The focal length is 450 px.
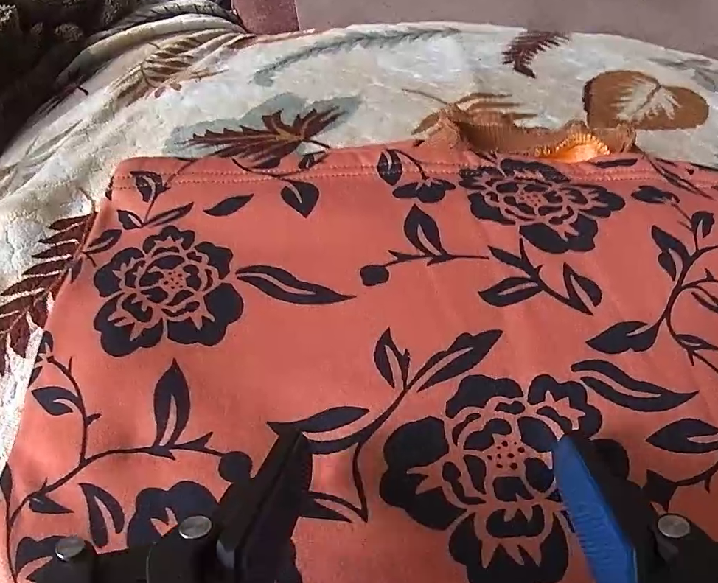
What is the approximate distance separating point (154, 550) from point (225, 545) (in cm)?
1.4

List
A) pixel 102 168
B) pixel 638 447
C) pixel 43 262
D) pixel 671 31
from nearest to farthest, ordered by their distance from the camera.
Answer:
pixel 638 447, pixel 43 262, pixel 102 168, pixel 671 31

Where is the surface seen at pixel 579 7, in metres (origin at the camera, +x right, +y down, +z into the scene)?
(0.264, -0.375, 0.447)

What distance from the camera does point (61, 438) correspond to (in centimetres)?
13.6

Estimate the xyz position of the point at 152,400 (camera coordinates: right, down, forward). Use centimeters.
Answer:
(-7.5, 3.7, 14.7)

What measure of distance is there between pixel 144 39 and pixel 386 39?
0.320 meters

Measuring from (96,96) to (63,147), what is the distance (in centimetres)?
10.6

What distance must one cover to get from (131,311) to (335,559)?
0.414 feet

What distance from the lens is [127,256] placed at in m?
0.199

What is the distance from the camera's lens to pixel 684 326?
0.143 m

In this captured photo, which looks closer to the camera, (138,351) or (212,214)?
(138,351)

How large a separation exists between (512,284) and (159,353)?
0.452 feet

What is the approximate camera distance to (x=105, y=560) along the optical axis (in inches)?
2.68

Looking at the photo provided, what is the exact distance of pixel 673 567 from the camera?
52mm

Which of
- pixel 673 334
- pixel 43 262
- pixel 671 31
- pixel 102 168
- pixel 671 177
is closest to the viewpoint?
pixel 673 334

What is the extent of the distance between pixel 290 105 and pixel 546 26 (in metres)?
0.377

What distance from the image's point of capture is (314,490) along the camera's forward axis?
124 mm

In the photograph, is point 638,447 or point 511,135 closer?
point 638,447

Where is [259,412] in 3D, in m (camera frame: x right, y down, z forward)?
(-0.034, 0.039, 0.144)

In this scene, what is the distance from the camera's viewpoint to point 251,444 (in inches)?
5.36

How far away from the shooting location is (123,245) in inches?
8.10

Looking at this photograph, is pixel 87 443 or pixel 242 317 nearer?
pixel 87 443

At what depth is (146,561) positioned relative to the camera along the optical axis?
69mm
